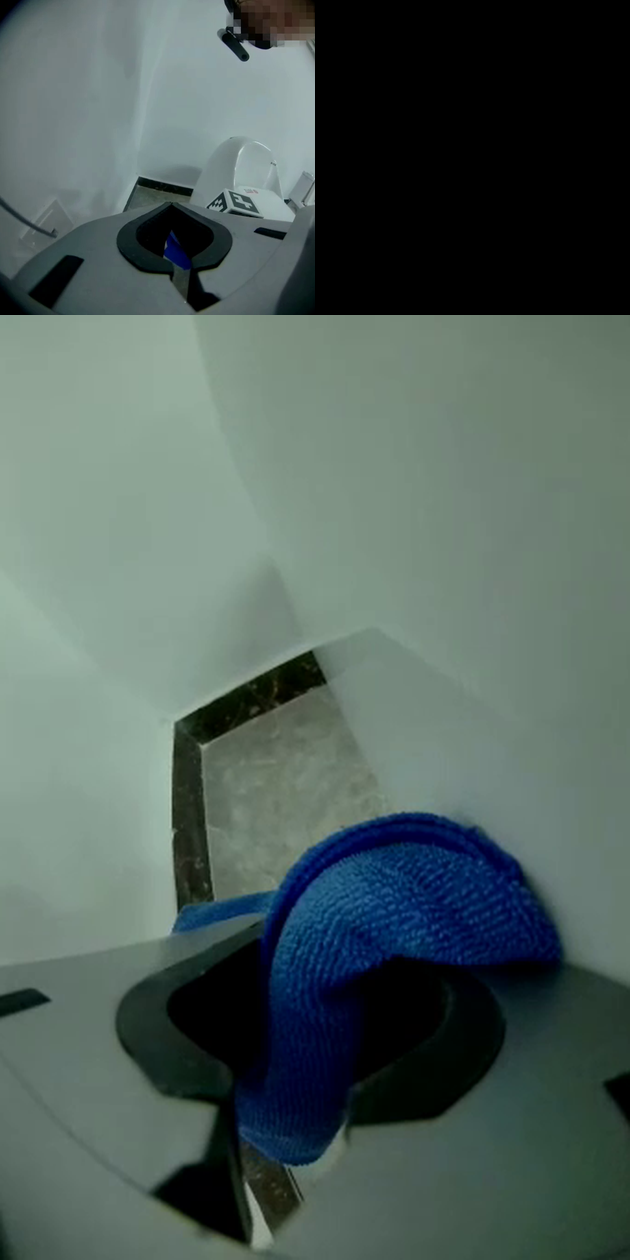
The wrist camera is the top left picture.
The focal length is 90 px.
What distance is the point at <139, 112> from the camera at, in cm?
That's 49.3 cm.
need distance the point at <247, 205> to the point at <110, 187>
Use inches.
They're about 17.3 in apart.
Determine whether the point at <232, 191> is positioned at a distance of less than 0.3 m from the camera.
yes
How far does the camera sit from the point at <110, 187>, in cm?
I'd say 37.2 cm.
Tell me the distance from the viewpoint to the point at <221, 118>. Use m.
Maybe 0.515 m.
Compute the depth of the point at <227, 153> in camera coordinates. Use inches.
Estimated at 11.4 in.
